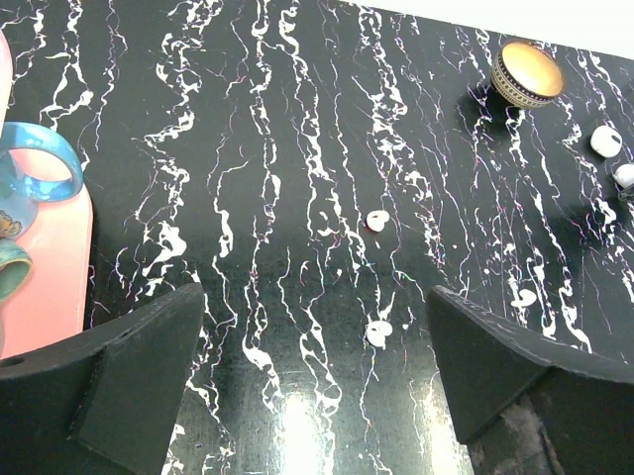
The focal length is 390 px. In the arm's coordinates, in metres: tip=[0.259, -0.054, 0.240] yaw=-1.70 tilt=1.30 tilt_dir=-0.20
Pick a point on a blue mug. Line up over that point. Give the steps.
Blue mug: at (23, 190)
Spot straight below the gripper: (249, 362)
Error right in the picture ≈ -0.188 m
Error up in the picture ≈ 0.108 m
Picture right, in the arm's axes = (cos(yaw), sin(yaw)) = (cos(-1.70), sin(-1.70)) = (-0.129, -0.992)
Picture up, in the arm's axes = (-sin(yaw), cos(yaw)) = (0.992, -0.129)
Move = error right × picture right + error up × picture up = -0.188 × (-0.129, -0.992) + 0.108 × (0.992, -0.129) = (0.131, 0.173) m
New position = tip + move = (0.259, -0.054) + (0.131, 0.173) = (0.390, 0.119) m
Distance to move = √(0.131² + 0.173²) = 0.217 m
Lined up before moving (within 0.02 m)? 0.217 ≥ 0.02, so no
